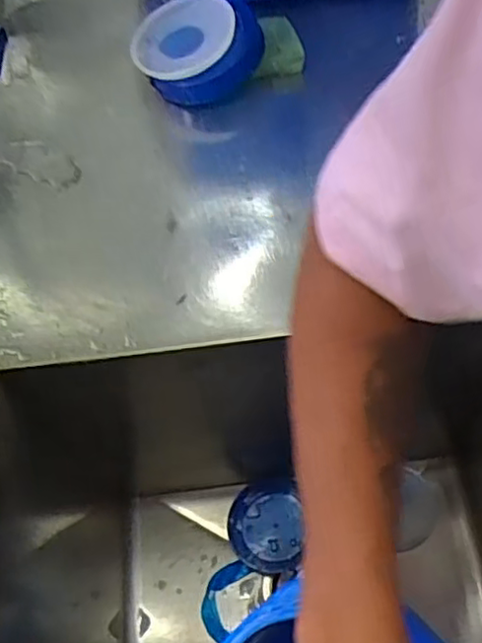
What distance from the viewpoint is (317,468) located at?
0.320m

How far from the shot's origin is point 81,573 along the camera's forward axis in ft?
2.822

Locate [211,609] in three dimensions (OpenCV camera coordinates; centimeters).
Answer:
(-3.8, 36.4, 79.6)

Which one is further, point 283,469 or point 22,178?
point 283,469

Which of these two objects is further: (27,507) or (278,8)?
(27,507)

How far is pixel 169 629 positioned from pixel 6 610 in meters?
0.201

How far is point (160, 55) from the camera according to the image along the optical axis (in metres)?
0.716

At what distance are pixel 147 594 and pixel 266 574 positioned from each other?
0.508 ft

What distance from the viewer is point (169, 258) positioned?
637mm

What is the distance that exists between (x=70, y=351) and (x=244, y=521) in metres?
0.405

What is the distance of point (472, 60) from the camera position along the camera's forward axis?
22.7 centimetres

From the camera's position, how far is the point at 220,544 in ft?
2.788

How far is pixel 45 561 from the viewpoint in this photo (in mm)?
849

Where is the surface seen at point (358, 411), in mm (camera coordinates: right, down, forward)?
(60, 46, 324)

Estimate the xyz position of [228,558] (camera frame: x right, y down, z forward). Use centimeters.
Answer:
(-1.7, 31.4, 84.0)

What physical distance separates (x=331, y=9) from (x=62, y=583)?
759mm

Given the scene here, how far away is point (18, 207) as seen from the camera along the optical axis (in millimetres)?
673

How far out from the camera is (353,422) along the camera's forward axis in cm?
32.3

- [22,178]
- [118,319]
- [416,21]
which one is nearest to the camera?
[118,319]

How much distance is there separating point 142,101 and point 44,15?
0.618 ft

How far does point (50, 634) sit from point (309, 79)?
0.735 metres

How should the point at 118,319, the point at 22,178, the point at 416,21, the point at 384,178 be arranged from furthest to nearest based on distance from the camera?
1. the point at 416,21
2. the point at 22,178
3. the point at 118,319
4. the point at 384,178

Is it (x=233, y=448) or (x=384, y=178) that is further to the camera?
(x=233, y=448)
